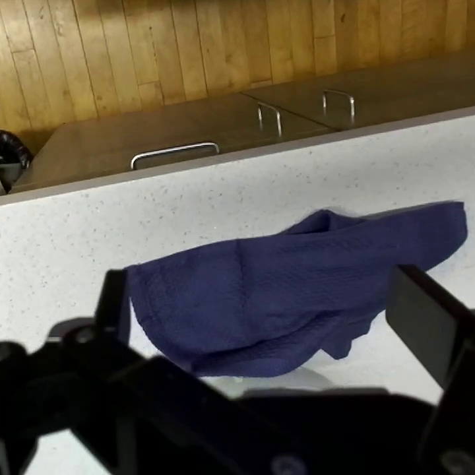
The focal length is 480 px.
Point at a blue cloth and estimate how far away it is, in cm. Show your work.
Pixel: (270, 289)
Edge pixels: (148, 338), (461, 245)
Size in the image = √((461 - 148)² + (338 - 245)²) = 327 px
True size ≈ 31.9 cm
Distance from the camera = focal length × true size / size in the image = 480 × 31.9 / 327 = 46.8 cm
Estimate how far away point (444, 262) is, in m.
0.50
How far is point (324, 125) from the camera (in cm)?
65.9
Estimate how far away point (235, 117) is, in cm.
84.3
